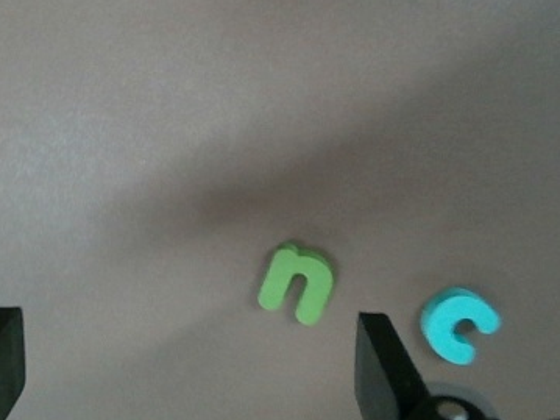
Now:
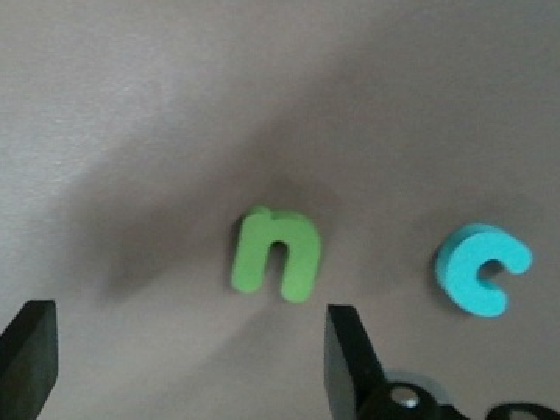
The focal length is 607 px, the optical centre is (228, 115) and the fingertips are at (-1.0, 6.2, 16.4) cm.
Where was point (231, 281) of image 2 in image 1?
[257, 299]
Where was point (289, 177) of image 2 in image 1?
[316, 223]
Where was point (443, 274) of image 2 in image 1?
[426, 323]
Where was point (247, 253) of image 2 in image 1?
[273, 279]
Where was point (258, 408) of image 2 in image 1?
[258, 405]
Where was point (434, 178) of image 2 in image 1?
[432, 246]
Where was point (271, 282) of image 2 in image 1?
[288, 305]
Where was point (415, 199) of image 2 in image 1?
[414, 259]
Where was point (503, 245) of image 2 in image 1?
[477, 309]
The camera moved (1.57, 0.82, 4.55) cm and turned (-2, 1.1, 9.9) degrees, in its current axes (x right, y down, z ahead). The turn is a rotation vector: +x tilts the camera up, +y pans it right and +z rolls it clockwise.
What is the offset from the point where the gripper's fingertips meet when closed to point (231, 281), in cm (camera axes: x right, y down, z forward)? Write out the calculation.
Match in image 1: (257, 299)
Lens distortion: small
Corrected for the turn = (257, 299) rotated by (2, -1.1, -9.9) degrees = (274, 269)
Disparity in x = 274 - 231 = 43 px
Pixels from centre = 274 - 228 = 46 px
Depth = (focal length * move right - pixels from centre * move ahead) / disparity = (607 * 1.57 - 46 * 4.55) / 43 = (952.99 - 209.3) / 43 = 743.69 / 43 = 17.3 cm
Right of the camera = (x - centre x) * depth / focal length = (231 - 228) * 17.3 / 607 = 0.1 cm
Down from the camera = (y - centre y) * depth / focal length = (281 - 115) * 17.3 / 607 = 4.7 cm
Offset = (right, down, depth) - fingertips = (0.1, 4.7, 17.3) - (-1.0, 6.2, 16.4) = (1.1, -1.5, 0.9) cm
Would the fingertips close on that exact spot? maybe
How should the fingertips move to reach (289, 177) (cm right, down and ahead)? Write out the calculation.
Match in image 1: (316, 223)
Lens distortion: small
Corrected for the turn = (316, 223) rotated by (2, -1.1, -9.9) degrees = (319, 186)
Disparity in x = 319 - 289 = 30 px
Pixels from centre = 319 - 228 = 91 px
Depth = (focal length * move right - pixels from centre * move ahead) / disparity = (607 * 1.57 - 91 * 4.55) / 30 = (952.99 - 414.05) / 30 = 538.94 / 30 = 18.0 cm
Right of the camera = (x - centre x) * depth / focal length = (289 - 228) * 18.0 / 607 = 1.8 cm
Down from the camera = (y - centre y) * depth / focal length = (177 - 115) * 18.0 / 607 = 1.8 cm
Offset = (right, down, depth) - fingertips = (1.8, 1.8, 18.0) - (-1.0, 6.2, 16.4) = (2.8, -4.4, 1.6) cm
Would the fingertips close on that exact spot? no
